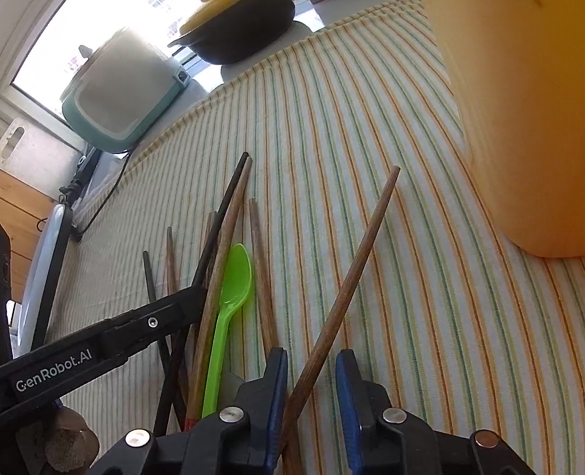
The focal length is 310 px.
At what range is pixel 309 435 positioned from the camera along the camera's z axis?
0.112 metres

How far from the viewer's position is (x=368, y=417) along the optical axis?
0.237ft

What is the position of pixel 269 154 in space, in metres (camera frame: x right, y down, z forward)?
(-0.016, -0.059, 0.212)

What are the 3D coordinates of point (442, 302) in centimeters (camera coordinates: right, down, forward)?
(6.1, 2.5, 11.2)

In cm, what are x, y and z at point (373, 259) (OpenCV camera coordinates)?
(3.7, 1.0, 13.7)

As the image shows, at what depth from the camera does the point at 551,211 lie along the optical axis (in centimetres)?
7.1

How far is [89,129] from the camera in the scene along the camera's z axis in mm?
335

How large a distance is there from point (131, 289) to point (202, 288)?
4.40 inches

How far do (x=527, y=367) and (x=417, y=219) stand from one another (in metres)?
0.082

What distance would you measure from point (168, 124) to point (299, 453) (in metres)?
0.397

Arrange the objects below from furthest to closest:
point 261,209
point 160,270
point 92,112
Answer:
point 92,112
point 160,270
point 261,209

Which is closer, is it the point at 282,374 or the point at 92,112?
the point at 282,374

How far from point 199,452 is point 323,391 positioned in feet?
0.235

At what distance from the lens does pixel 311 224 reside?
0.539 feet

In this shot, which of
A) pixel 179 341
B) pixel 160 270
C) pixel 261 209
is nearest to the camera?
pixel 179 341

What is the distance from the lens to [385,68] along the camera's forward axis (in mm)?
199

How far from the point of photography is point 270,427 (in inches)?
2.84

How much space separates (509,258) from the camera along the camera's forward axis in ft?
0.344

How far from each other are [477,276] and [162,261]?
0.210 metres

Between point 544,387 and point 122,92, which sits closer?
point 544,387

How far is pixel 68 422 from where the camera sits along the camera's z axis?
0.347 feet

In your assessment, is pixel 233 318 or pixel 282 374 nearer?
pixel 282 374

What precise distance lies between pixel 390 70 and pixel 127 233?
0.275 meters
